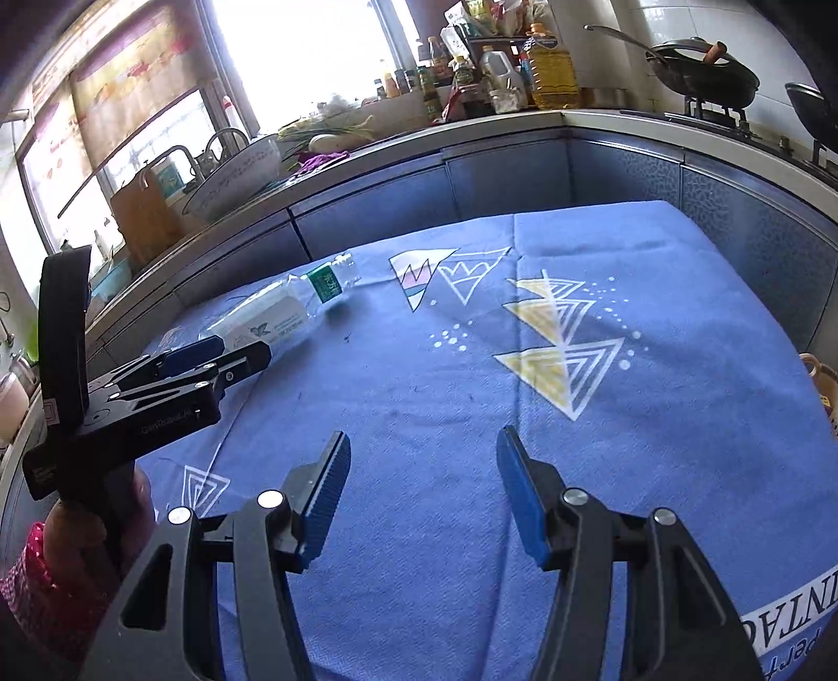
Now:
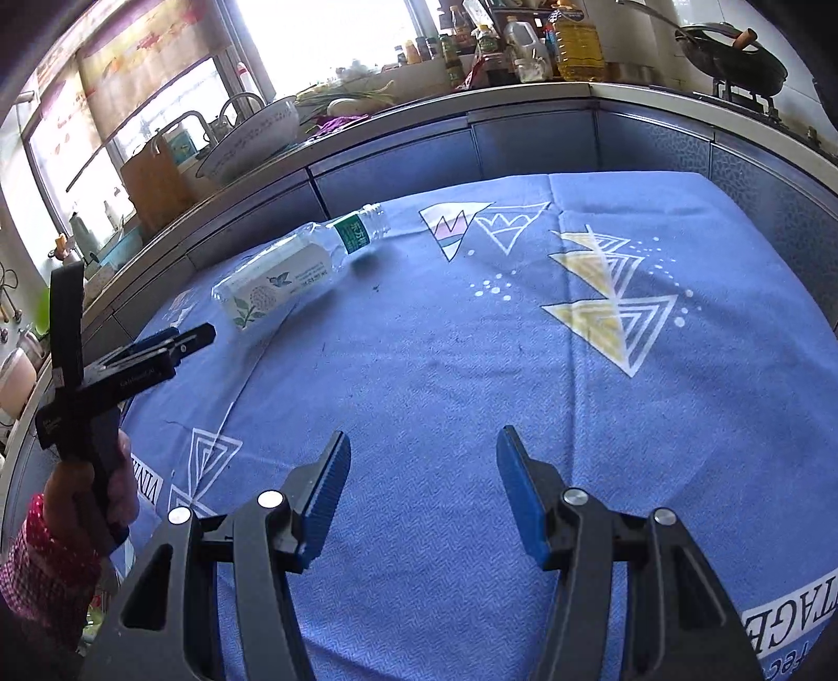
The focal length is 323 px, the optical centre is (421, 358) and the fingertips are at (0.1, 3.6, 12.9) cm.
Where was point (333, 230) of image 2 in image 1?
[308, 282]
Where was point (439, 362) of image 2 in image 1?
[399, 411]
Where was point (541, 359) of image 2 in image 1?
[489, 407]
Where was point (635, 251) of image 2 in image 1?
[588, 294]
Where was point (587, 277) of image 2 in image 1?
[537, 326]
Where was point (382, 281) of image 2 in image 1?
[353, 330]
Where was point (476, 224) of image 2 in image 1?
[439, 274]
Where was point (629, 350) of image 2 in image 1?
[573, 395]
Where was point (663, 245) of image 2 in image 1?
[618, 284]
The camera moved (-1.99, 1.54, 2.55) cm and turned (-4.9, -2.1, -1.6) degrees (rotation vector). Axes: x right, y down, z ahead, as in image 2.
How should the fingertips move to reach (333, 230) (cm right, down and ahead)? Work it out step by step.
Match in image 1: (308, 282)
Lens distortion: too large to triangulate
Depth ~ 30.1 cm
Right of the camera ~ -8.9 cm
Down from the camera ~ -12.9 cm
Offset = (right, down, depth) - fingertips = (-8.9, -12.9, 30.1) - (0.1, 3.6, 12.9) = (-9.0, -16.5, 17.2) cm
Is that point where the fingertips would close? no
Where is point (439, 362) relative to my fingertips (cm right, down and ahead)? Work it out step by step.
Match in image 1: (399, 411)
Lens distortion: small
With the camera's turn undone = (399, 411) rotated by (4.9, 2.1, 1.6) degrees = (410, 382)
Parallax in x = 410 - 439 = -29 px
Pixels from centre = 410 - 421 = -11 px
Depth = (focal length * move right - pixels from centre * move ahead) / parallax = (323 * (-1.99) - (-11) * 2.55) / (-29) = (-642.77 - (-28.05)) / (-29) = -614.72 / (-29) = 21.2 cm
Right of the camera = (x - centre x) * depth / focal length = (439 - 421) * 21.2 / 323 = 1.2 cm
Down from the camera = (y - centre y) * depth / focal length = (362 - 358) * 21.2 / 323 = 0.3 cm
Offset = (right, down, depth) - fingertips = (1.2, 0.3, 21.2) - (0.1, 3.6, 12.9) = (1.1, -3.3, 8.3) cm
Is that point where the fingertips would close? no
